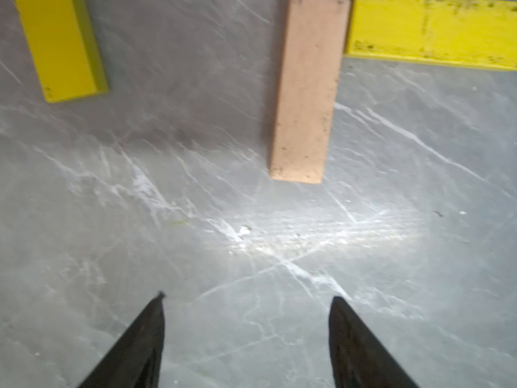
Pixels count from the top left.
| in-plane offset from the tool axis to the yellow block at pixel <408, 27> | Right by 78 millimeters / up by 83 millimeters. |
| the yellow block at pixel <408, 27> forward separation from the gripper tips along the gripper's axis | 82 millimeters. |
